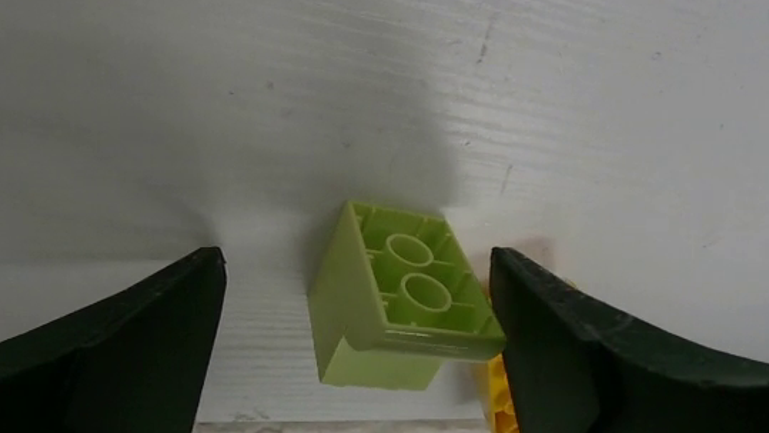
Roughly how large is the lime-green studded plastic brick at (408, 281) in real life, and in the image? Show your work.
Physical size ≈ 4.6 cm
Endpoints: (402, 387), (412, 213)
Size in the image = sqrt((412 - 402)^2 + (387 - 213)^2) = 174 px
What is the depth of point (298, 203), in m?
0.149
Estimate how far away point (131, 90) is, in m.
0.124
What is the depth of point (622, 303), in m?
0.201
